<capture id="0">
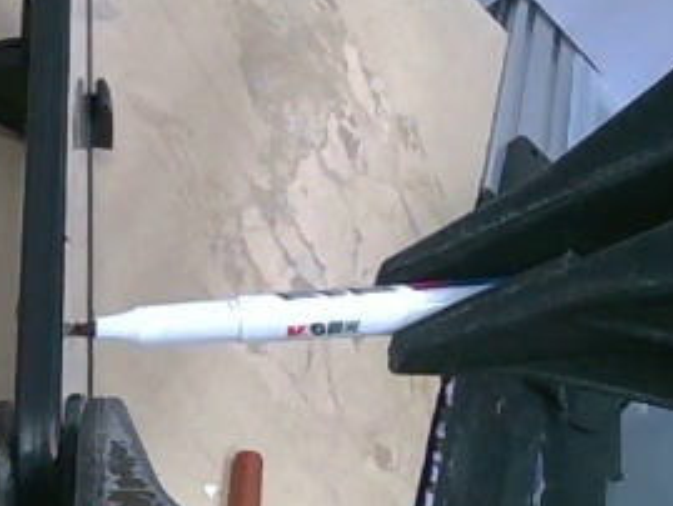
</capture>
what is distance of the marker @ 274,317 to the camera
22.0 centimeters

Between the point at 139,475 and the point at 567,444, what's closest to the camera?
the point at 139,475

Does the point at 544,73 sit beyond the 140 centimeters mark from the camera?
no

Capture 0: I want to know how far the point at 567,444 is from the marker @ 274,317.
39.4 centimeters

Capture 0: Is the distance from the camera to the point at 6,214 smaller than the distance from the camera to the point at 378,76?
yes

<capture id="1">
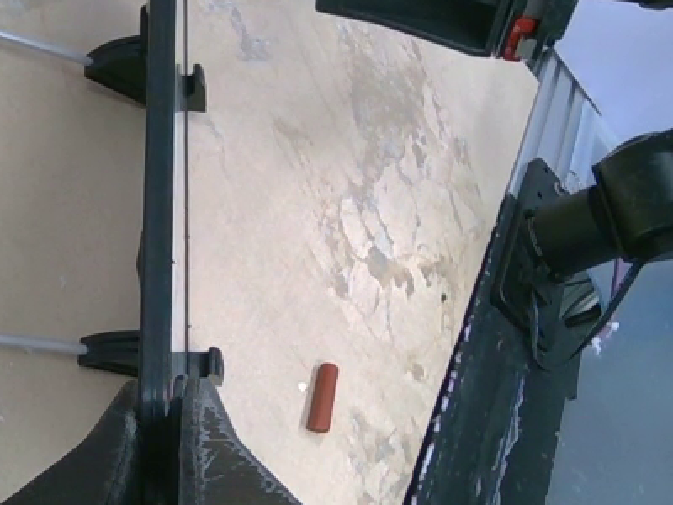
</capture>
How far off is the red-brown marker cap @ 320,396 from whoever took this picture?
41.2 centimeters

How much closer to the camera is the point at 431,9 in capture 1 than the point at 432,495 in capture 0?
16.4 centimeters

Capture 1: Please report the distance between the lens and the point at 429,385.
49.7 centimeters

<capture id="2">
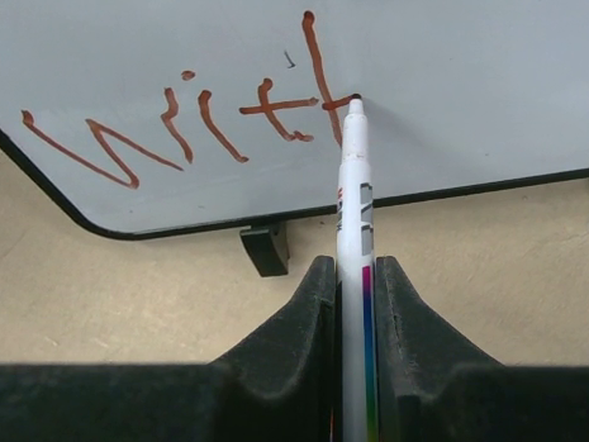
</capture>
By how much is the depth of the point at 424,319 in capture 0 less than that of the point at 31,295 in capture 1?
7.9 centimeters

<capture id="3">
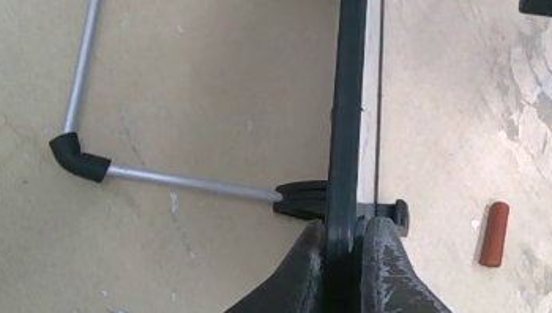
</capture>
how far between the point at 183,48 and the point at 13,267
12.4 centimeters

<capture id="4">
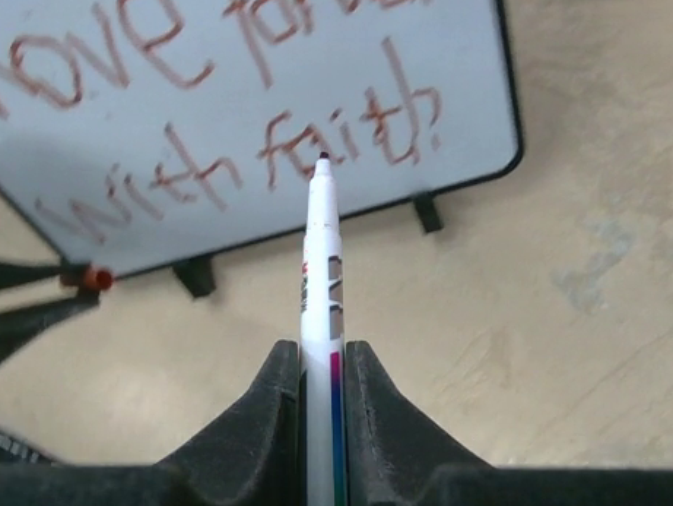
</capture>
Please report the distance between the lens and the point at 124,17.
29.8 centimeters

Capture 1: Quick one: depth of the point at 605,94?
87.2 centimeters

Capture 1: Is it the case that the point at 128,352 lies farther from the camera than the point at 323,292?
no

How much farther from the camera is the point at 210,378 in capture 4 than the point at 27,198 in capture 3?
14.1 centimeters

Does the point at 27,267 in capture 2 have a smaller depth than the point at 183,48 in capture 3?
yes

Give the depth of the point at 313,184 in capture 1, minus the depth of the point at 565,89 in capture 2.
30.6 centimeters

